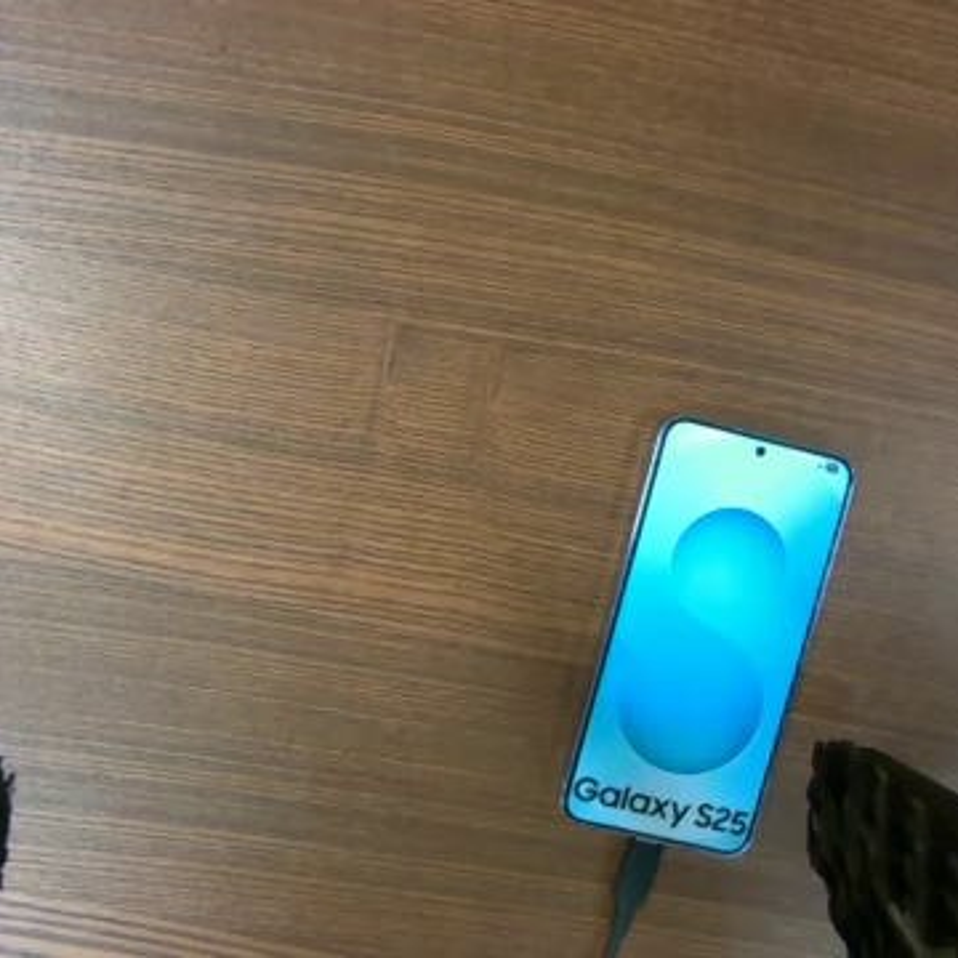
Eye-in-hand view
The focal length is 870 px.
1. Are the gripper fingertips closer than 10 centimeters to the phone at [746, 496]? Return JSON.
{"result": false}
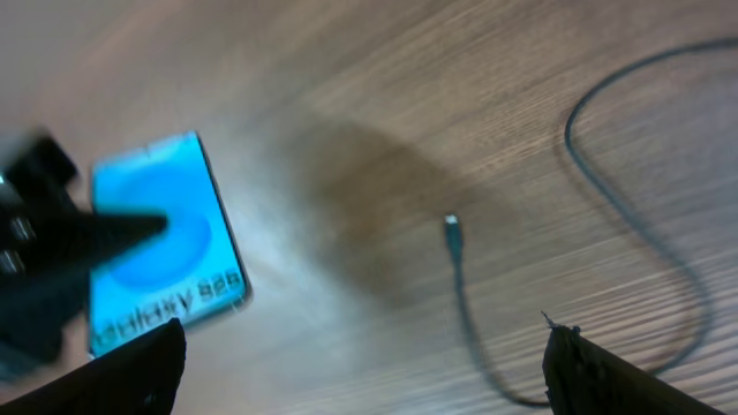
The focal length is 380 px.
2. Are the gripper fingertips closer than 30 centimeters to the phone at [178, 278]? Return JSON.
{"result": true}
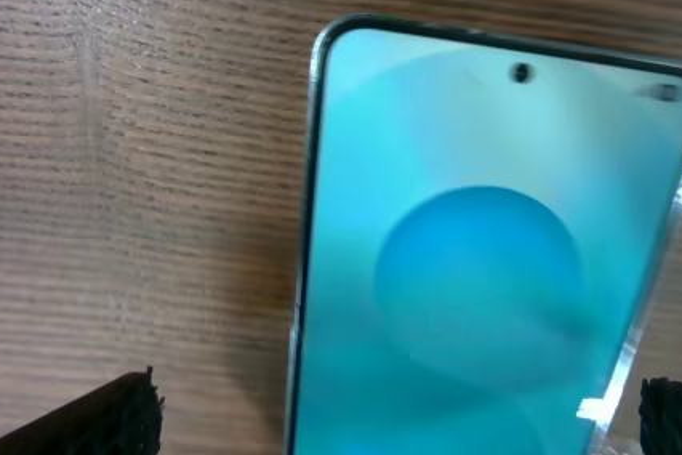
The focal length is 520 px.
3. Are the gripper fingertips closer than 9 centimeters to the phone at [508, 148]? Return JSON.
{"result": true}
